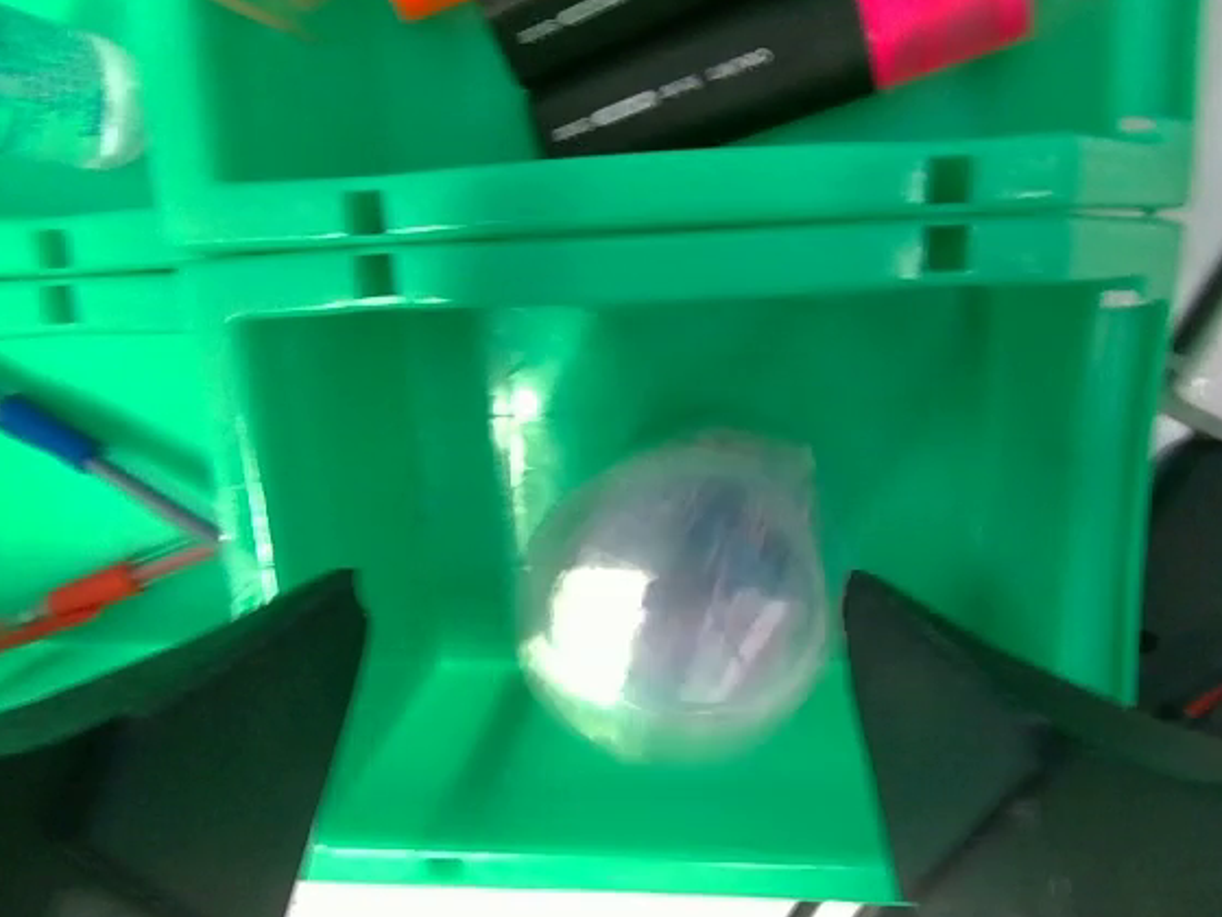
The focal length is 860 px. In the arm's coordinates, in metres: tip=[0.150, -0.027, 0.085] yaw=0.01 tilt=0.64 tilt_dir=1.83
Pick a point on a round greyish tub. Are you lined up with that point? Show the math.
Round greyish tub: at (671, 590)
Where the gripper would land if it went straight down: (620, 562)
Offset right in the image ≈ 0.010 m
Offset up in the image ≈ -0.004 m
Image right, in the arm's axes = (cos(yaw), sin(yaw)) = (cos(0.01), sin(0.01)) = (1.000, 0.010)
Image up, in the arm's axes = (-sin(yaw), cos(yaw)) = (-0.010, 1.000)
Move = offset right × image right + offset up × image up = 0.010 × (1.000, 0.010) + (-0.004) × (-0.010, 1.000) = (0.010, -0.004) m
New position = tip + move = (0.150, -0.027) + (0.010, -0.004) = (0.160, -0.031) m
Distance to move = √(0.010² + (-0.004)²) = 0.011 m
Lined up (within 0.02 m)? 0.011 < 0.02, so yes
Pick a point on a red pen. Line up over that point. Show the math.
Red pen: at (81, 601)
Where the gripper would land if it went straight down: (620, 562)
Offset right in the image ≈ -0.171 m
Offset up in the image ≈ -0.041 m
Image right, in the arm's axes = (cos(yaw), sin(yaw)) = (cos(0.01), sin(0.01)) = (1.000, 0.010)
Image up, in the arm's axes = (-sin(yaw), cos(yaw)) = (-0.010, 1.000)
Move = offset right × image right + offset up × image up = -0.171 × (1.000, 0.010) + (-0.041) × (-0.010, 1.000) = (-0.171, -0.043) m
New position = tip + move = (0.150, -0.027) + (-0.171, -0.043) = (-0.021, -0.070) m
Distance to move = √((-0.171)² + (-0.043)²) = 0.176 m
Lined up before moving (within 0.02 m)? 0.176 ≥ 0.02, so no
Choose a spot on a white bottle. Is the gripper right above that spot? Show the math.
White bottle: at (16, 88)
Where the gripper would land if it went straight down: (620, 562)
Offset right in the image ≈ -0.134 m
Offset up in the image ≈ 0.091 m
Image right, in the arm's axes = (cos(yaw), sin(yaw)) = (cos(0.01), sin(0.01)) = (1.000, 0.010)
Image up, in the arm's axes = (-sin(yaw), cos(yaw)) = (-0.010, 1.000)
Move = offset right × image right + offset up × image up = -0.134 × (1.000, 0.010) + 0.091 × (-0.010, 1.000) = (-0.135, 0.090) m
New position = tip + move = (0.150, -0.027) + (-0.135, 0.090) = (0.015, 0.063) m
Distance to move = √((-0.135)² + 0.090²) = 0.162 m
Lined up (within 0.02 m)? 0.162 ≥ 0.02, so no
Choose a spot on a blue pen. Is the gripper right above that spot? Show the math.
Blue pen: at (70, 437)
Where the gripper would land if it went straight down: (620, 562)
Offset right in the image ≈ -0.164 m
Offset up in the image ≈ 0.009 m
Image right, in the arm's axes = (cos(yaw), sin(yaw)) = (cos(0.01), sin(0.01)) = (1.000, 0.010)
Image up, in the arm's axes = (-sin(yaw), cos(yaw)) = (-0.010, 1.000)
Move = offset right × image right + offset up × image up = -0.164 × (1.000, 0.010) + 0.009 × (-0.010, 1.000) = (-0.164, 0.007) m
New position = tip + move = (0.150, -0.027) + (-0.164, 0.007) = (-0.014, -0.020) m
Distance to move = √((-0.164)² + 0.007²) = 0.164 m
Lined up (within 0.02 m)? 0.164 ≥ 0.02, so no
